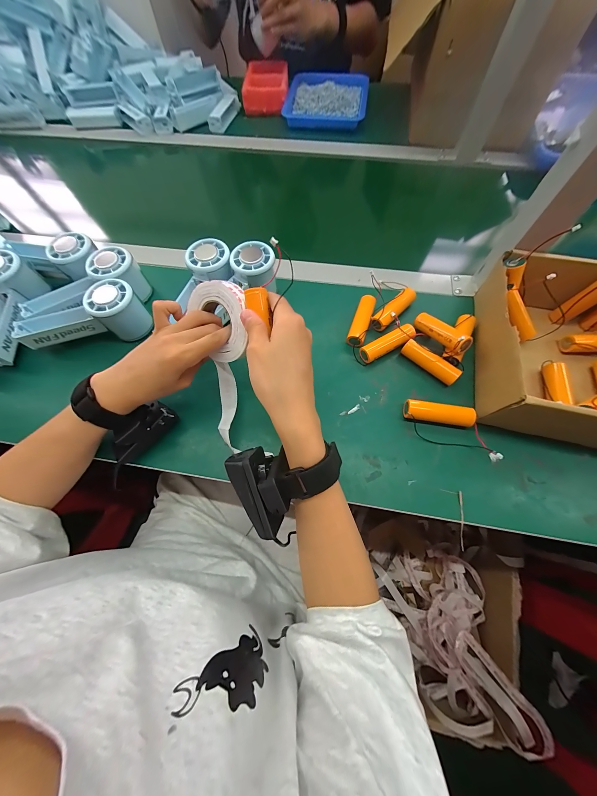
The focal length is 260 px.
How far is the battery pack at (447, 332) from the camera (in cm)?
31.6
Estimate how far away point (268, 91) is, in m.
0.564
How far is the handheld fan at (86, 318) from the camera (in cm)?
33.2
